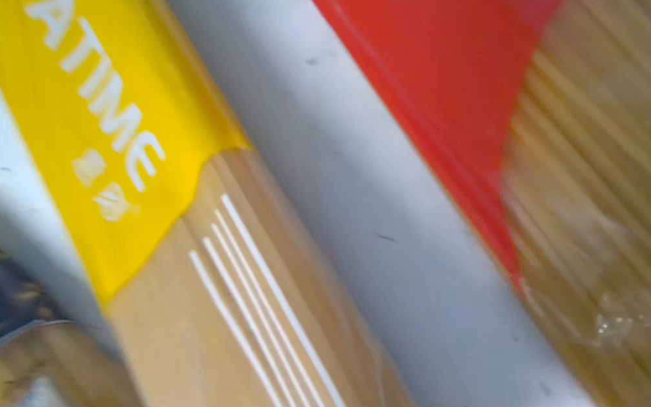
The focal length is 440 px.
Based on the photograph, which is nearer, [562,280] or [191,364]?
[562,280]

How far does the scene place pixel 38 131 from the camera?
6.77 inches

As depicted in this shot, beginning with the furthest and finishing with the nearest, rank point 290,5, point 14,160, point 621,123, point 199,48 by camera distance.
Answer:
1. point 14,160
2. point 199,48
3. point 290,5
4. point 621,123

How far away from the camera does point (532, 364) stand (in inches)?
4.32

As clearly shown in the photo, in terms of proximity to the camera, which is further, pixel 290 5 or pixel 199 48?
pixel 199 48

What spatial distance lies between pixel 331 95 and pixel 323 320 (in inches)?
2.84

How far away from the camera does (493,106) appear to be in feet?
0.32

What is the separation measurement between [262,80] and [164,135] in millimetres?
41

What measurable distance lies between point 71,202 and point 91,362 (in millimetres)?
57

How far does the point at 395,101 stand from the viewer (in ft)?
0.37

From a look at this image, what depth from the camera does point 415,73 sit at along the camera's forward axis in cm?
10.7

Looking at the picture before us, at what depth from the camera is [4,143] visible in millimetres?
233

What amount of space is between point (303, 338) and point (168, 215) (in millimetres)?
54

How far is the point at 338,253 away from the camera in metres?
0.14

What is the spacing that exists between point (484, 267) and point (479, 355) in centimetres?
2.4

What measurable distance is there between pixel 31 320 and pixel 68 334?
1.5cm

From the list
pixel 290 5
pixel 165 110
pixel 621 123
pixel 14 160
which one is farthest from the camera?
pixel 14 160

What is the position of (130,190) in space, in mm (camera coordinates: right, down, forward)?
(-54, -2, 145)

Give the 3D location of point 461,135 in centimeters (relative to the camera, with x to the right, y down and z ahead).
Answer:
(3.2, -1.4, 10.1)

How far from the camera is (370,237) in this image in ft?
0.46

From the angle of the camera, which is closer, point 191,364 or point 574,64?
point 574,64

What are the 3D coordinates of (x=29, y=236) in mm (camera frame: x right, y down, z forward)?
(-126, 16, 224)

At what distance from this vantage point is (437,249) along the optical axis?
12.7cm
